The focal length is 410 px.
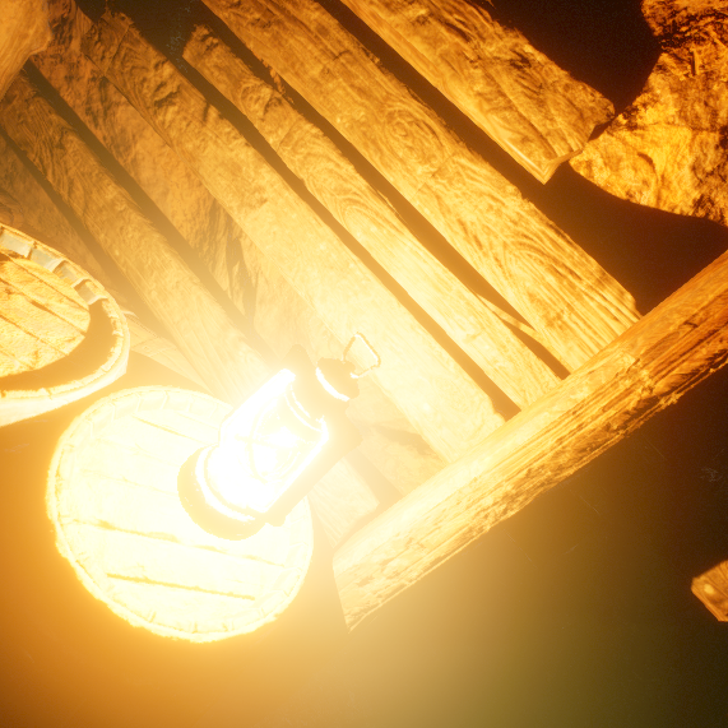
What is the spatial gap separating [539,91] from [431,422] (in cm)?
102

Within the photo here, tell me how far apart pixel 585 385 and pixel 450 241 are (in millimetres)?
599

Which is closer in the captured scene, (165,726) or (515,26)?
(165,726)

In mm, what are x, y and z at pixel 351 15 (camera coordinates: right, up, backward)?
(-47, 1320, -1492)

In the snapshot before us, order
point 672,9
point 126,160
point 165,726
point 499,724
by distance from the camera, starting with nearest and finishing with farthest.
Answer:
point 165,726
point 672,9
point 499,724
point 126,160

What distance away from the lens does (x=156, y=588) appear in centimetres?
73

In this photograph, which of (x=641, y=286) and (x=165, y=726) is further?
(x=641, y=286)

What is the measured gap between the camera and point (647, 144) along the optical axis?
1.09 meters

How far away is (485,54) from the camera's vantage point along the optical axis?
1.14 meters

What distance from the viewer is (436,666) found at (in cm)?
198

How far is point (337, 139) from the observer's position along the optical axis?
5.32 ft

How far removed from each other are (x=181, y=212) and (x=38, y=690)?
2308 millimetres

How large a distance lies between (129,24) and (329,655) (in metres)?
2.39

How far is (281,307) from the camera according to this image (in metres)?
2.00

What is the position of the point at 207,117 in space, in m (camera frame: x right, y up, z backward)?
(-0.59, 0.93, -1.51)

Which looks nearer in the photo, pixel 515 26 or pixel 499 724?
pixel 515 26

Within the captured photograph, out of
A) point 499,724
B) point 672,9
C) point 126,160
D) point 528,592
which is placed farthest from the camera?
point 126,160

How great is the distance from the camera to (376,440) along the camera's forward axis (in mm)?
2117

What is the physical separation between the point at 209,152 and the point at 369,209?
690mm

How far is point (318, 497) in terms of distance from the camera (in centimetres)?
149

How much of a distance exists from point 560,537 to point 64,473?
4.12 feet

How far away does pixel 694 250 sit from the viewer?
124 cm

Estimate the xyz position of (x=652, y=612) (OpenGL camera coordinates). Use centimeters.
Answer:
(105, -90, -150)
